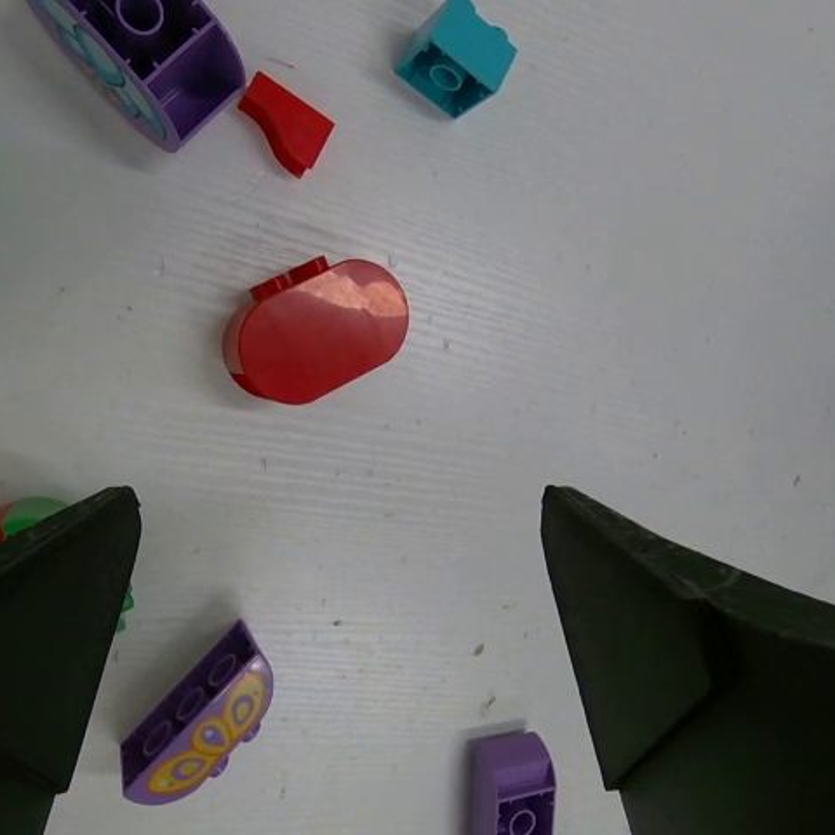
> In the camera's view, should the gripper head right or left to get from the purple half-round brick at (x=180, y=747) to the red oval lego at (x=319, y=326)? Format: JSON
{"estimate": "right"}
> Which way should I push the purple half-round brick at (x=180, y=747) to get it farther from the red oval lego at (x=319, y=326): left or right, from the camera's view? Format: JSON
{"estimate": "left"}
